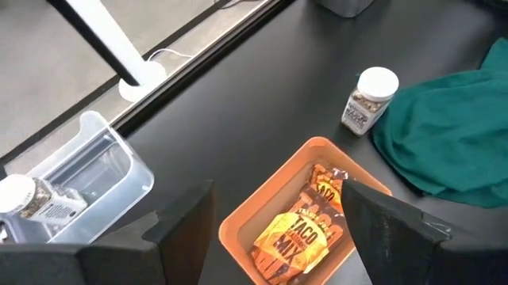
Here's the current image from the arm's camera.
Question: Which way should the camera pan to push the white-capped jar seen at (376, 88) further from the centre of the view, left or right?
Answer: left

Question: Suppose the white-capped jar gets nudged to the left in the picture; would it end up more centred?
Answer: yes

